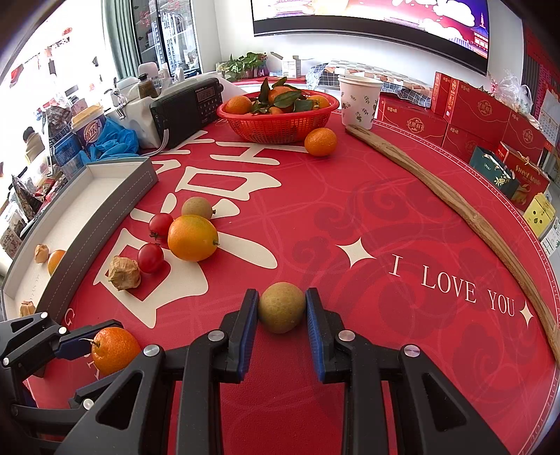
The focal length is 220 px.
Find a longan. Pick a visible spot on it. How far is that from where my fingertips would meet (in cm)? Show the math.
Where the fingertips would meet: at (283, 298), depth: about 12.9 cm
Longan: at (281, 307), depth: about 10.6 cm
Ahead = object depth - fingertip depth = 10.6 - 12.9 = -2.3 cm
Right of the fingertips: about -0.1 cm
Down from the fingertips: about -0.2 cm
Total distance = sqrt(ahead^2 + right^2 + down^2) = sqrt((-2.3)^2 + (-0.1)^2 + (-0.2)^2) = 2.3 cm
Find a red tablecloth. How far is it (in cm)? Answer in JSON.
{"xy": [350, 195], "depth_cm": 19.3}
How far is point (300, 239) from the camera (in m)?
0.16
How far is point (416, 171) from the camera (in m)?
0.21
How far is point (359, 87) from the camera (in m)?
0.24
